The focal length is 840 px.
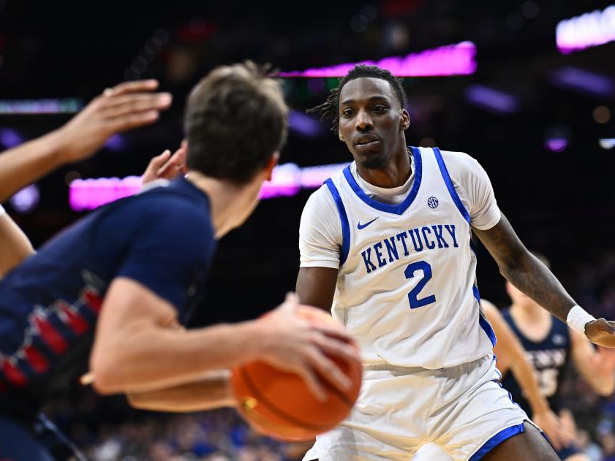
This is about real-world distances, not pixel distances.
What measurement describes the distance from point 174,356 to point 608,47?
18.9 meters

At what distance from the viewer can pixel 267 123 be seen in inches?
104

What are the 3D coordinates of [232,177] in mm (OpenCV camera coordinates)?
(-234, -165, 2644)

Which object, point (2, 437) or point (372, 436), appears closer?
point (2, 437)

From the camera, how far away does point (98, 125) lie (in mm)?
2657

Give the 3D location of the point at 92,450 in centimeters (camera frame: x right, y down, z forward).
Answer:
(-511, 523, 2005)

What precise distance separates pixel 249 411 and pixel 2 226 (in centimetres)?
152

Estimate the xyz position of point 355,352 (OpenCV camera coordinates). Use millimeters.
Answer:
(145, 366, 2525)

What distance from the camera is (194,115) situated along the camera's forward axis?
105 inches

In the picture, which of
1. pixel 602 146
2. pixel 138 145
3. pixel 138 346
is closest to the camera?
pixel 138 346

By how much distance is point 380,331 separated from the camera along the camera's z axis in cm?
428

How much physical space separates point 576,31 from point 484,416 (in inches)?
674

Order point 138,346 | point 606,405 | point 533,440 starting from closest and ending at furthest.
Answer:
point 138,346
point 533,440
point 606,405

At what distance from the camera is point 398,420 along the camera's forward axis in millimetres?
4177

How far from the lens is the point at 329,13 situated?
28121mm

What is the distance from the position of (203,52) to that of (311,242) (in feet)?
70.8

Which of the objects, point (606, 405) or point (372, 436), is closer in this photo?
point (372, 436)

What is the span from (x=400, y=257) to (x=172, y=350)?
220cm

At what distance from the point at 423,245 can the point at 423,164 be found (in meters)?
0.52

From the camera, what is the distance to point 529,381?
6056 millimetres

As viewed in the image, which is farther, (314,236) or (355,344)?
(314,236)

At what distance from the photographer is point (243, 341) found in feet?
7.50

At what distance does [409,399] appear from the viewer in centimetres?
419
